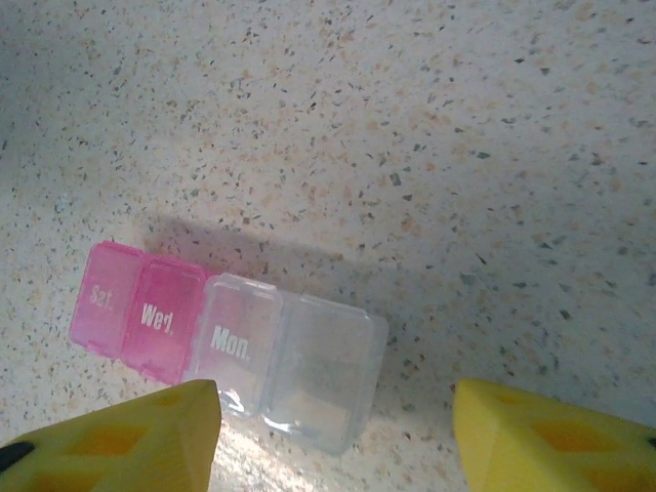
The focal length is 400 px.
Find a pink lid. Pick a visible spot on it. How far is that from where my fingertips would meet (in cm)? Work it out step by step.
Where the fingertips would meet: at (335, 399), depth ≈ 9.3 cm
Pink lid: at (113, 271), depth ≈ 14.6 cm
Forward = object depth - fingertip depth = 14.6 - 9.3 = 5.3 cm
Right of the fingertips ≈ -8.1 cm
Down from the fingertips ≈ -2.7 cm
Total distance = √(forward² + right² + down²) = √(5.3² + (-8.1)² + (-2.7)²) = 10.0 cm
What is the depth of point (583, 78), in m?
0.118
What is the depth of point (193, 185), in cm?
16.7
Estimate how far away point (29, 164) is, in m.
0.210
